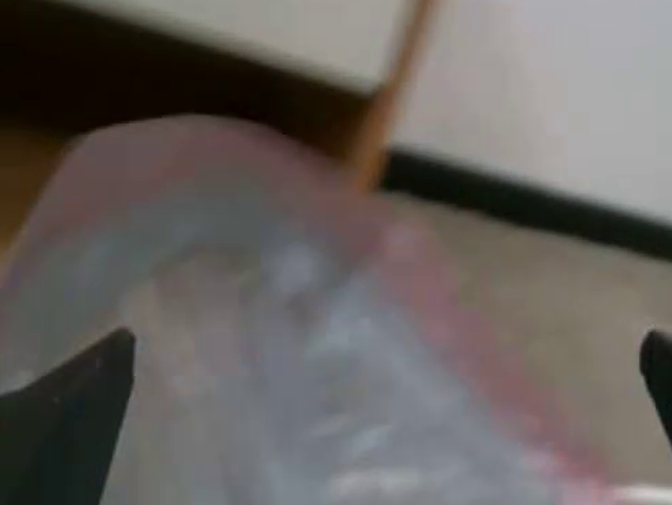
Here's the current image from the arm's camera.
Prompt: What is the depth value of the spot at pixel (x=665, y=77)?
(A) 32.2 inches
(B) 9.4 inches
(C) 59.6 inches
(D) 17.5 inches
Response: A

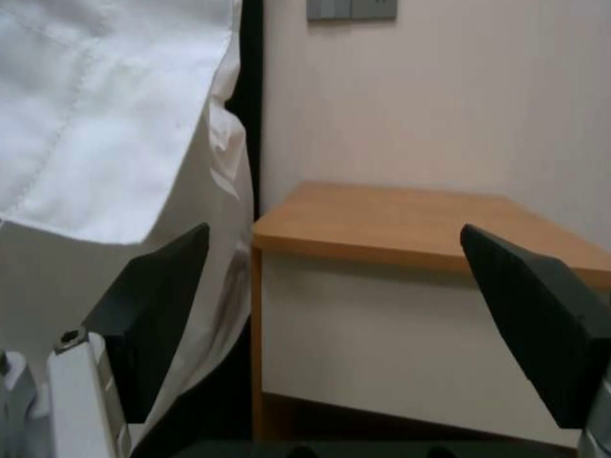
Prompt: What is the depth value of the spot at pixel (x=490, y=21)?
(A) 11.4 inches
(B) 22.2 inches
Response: B

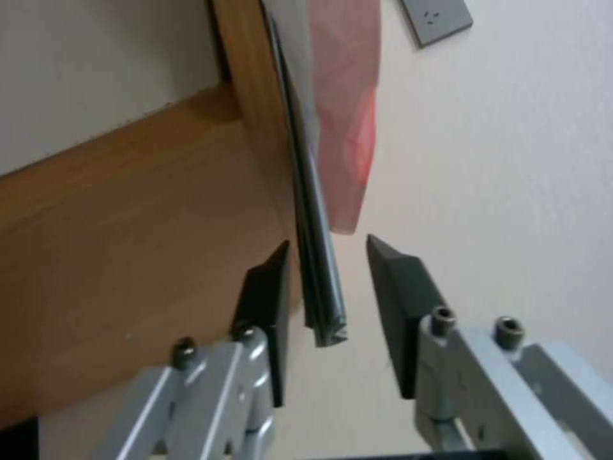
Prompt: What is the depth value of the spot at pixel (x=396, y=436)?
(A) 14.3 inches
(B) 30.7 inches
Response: A

